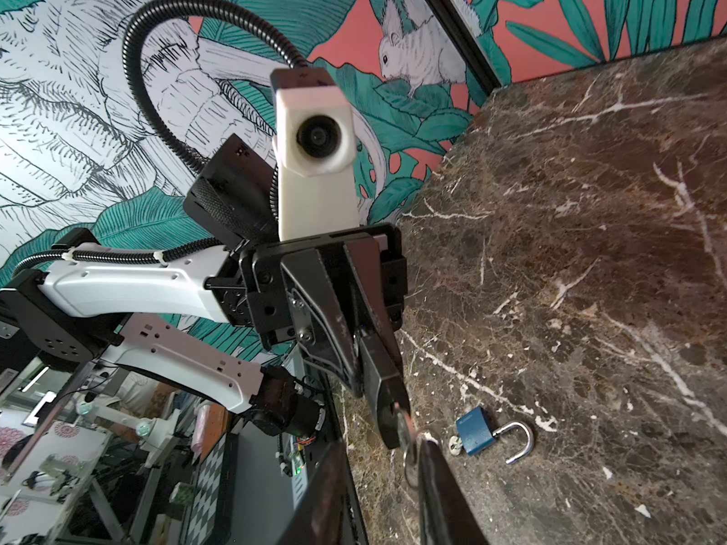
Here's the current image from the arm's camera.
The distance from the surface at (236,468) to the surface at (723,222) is 89 centimeters.
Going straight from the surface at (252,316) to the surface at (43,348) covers 34 centimeters.
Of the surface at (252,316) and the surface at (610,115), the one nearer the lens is the surface at (252,316).
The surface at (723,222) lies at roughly 26 centimeters from the camera.
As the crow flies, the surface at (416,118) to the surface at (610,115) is 42 centimeters.
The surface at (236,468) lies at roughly 71 centimeters from the camera.
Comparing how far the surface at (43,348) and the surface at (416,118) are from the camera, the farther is the surface at (416,118).
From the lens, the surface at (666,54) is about 40 centimeters away.
